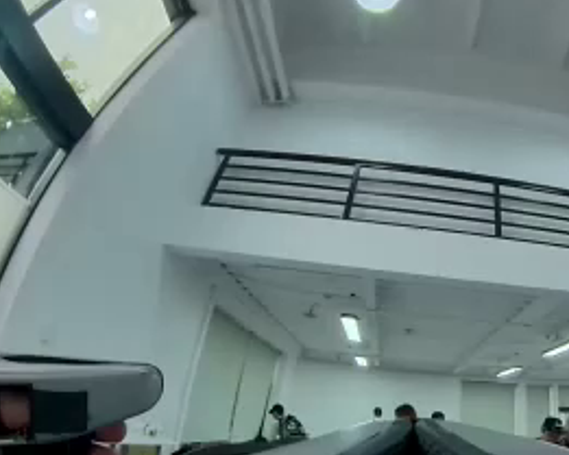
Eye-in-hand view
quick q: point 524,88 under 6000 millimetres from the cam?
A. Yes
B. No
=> A.
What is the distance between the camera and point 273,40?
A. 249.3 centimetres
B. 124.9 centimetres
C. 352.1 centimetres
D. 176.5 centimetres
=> C.
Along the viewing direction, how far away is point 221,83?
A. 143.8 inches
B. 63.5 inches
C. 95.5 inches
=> A.
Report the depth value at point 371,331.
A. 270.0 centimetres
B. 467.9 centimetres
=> B.
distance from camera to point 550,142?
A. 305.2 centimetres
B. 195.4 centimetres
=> A.
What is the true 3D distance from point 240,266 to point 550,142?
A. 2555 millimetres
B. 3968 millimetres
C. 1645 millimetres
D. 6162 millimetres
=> B.
